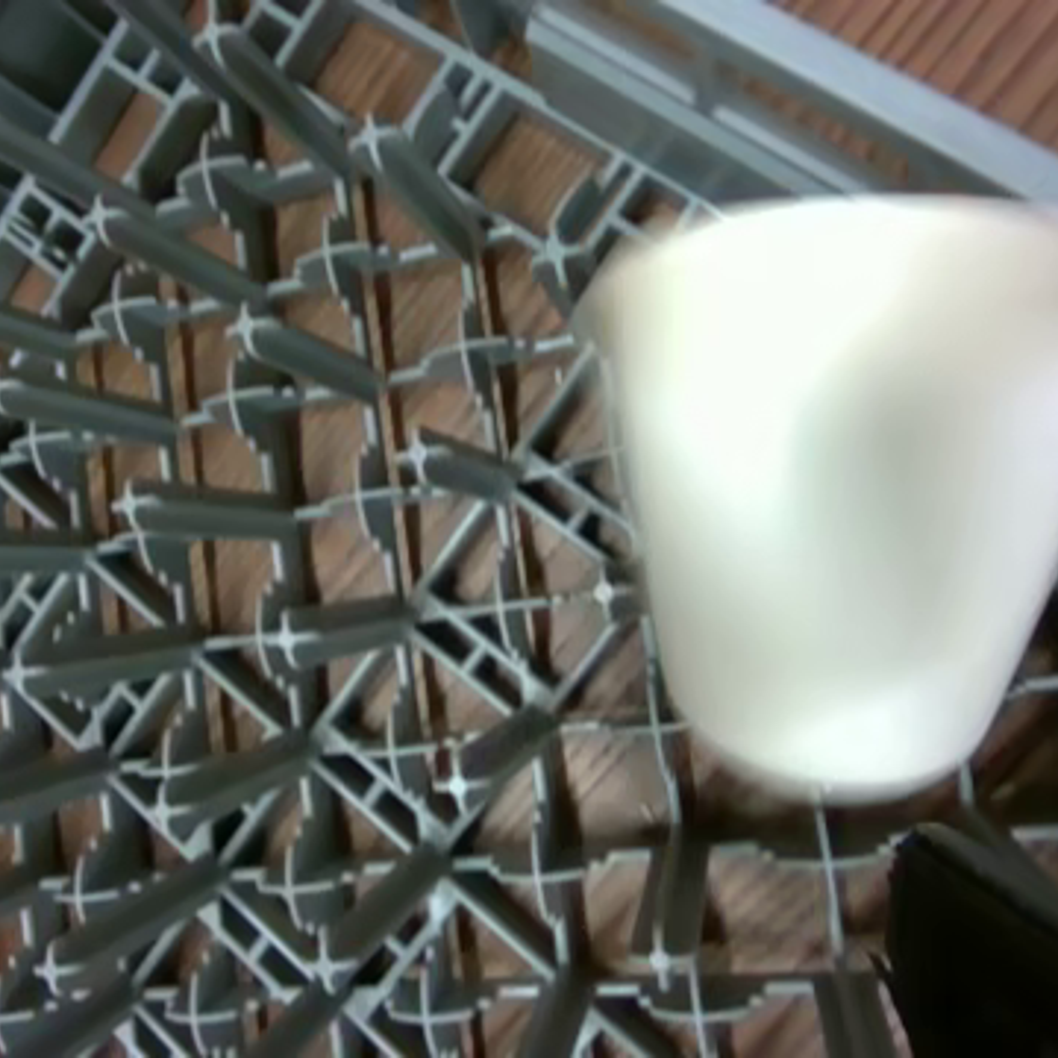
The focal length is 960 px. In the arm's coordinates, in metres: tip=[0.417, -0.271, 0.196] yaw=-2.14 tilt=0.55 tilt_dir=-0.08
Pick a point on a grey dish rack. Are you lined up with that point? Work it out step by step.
Grey dish rack: pixel (177, 592)
Spot straight below the gripper: (612, 677)
Error right in the image ≈ -0.140 m
Error up in the image ≈ 0.023 m
Image right, in the arm's axes = (cos(yaw), sin(yaw)) = (cos(-2.14), sin(-2.14)) = (-0.539, -0.842)
Image up, in the arm's axes = (-sin(yaw), cos(yaw)) = (0.842, -0.539)
Move = error right × image right + error up × image up = -0.140 × (-0.539, -0.842) + 0.023 × (0.842, -0.539) = (0.095, 0.105) m
New position = tip + move = (0.417, -0.271) + (0.095, 0.105) = (0.512, -0.166) m
Distance to move = √(0.095² + 0.105²) = 0.142 m
Lined up (within 0.02 m)? 0.142 ≥ 0.02, so no
